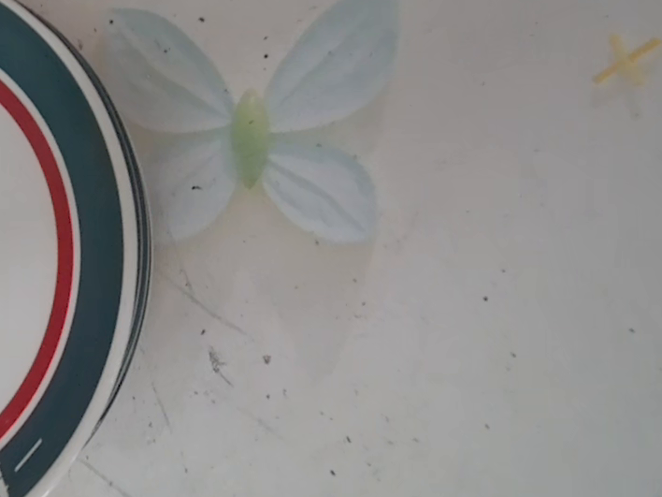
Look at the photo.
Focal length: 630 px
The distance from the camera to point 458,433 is 0.228 metres.
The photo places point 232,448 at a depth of 0.212 metres.
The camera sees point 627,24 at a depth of 0.257 metres.
